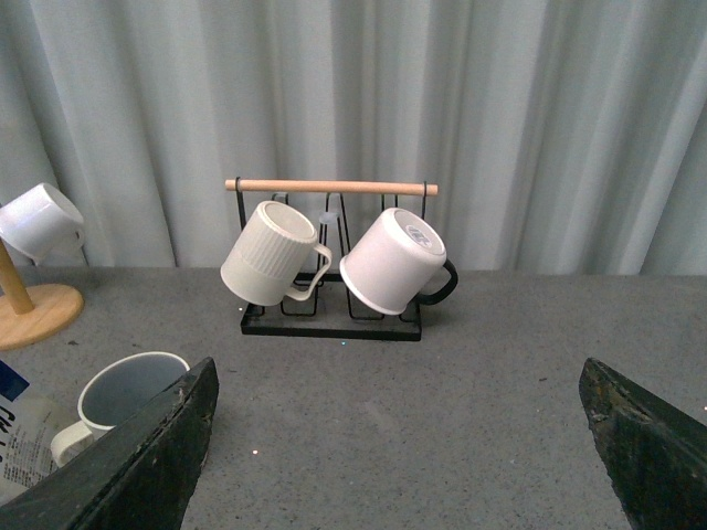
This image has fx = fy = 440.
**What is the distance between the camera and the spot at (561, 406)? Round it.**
45 centimetres or so.

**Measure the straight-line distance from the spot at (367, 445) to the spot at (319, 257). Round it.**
approx 23 centimetres

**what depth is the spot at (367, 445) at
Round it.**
41 centimetres from the camera.

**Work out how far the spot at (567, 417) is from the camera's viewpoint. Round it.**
Approximately 44 centimetres.

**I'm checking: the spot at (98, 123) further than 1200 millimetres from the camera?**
no

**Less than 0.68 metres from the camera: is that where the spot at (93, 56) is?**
yes

